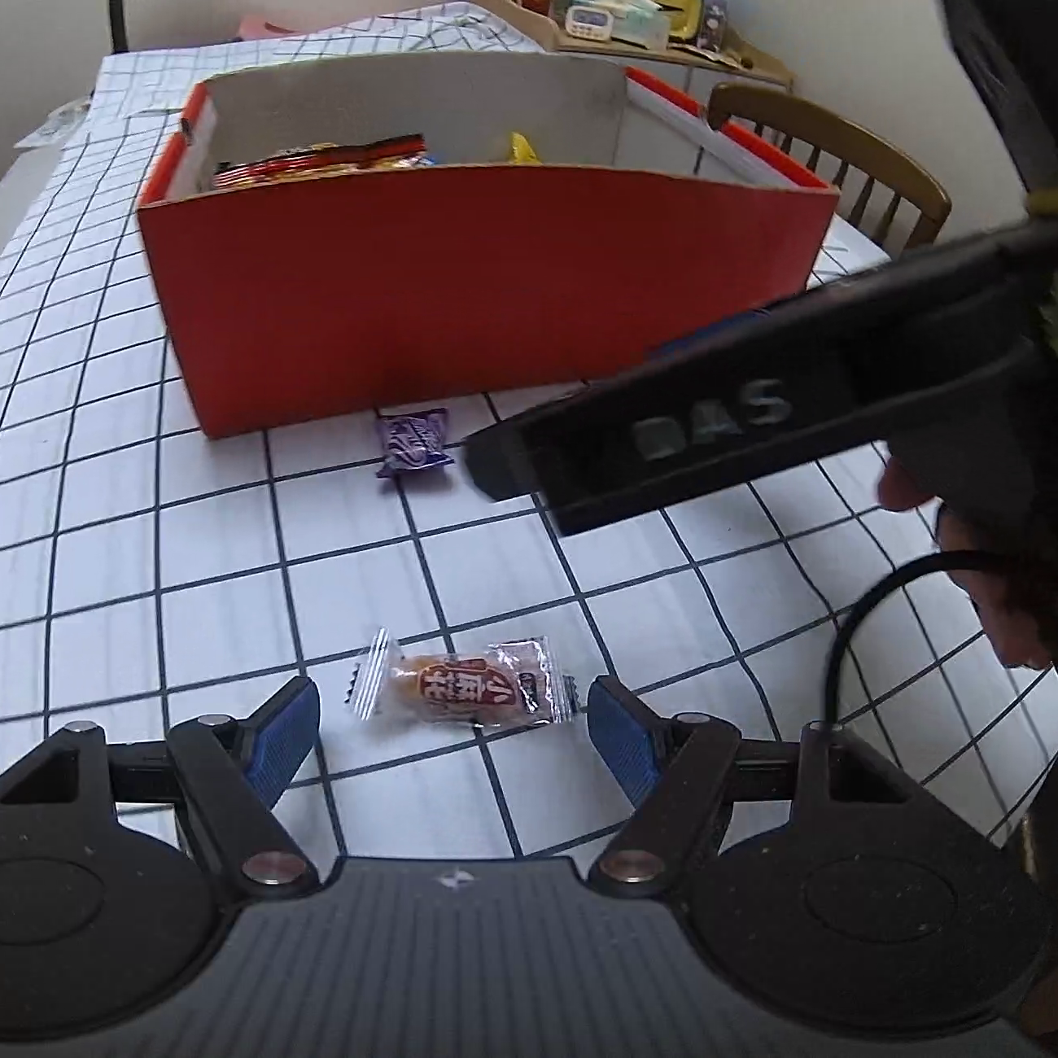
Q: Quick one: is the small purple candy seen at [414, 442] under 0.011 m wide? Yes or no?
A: no
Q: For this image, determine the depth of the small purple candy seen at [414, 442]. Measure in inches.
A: It's 8.9 in away.
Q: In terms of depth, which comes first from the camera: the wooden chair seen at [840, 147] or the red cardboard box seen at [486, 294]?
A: The nearer one is the red cardboard box.
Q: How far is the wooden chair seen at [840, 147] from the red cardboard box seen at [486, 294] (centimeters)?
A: 99.2 cm or so.
